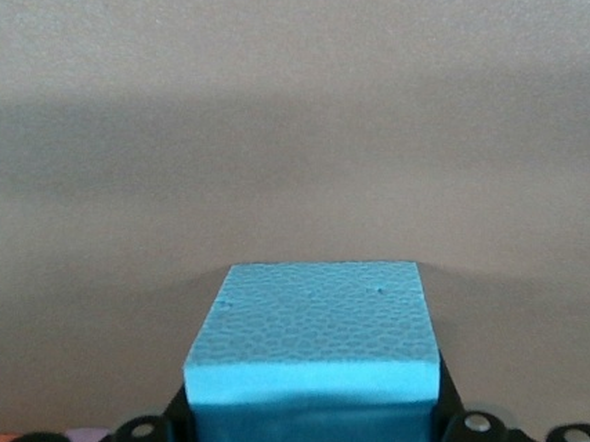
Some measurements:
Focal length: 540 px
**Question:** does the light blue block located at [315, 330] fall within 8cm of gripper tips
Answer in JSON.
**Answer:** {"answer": true}

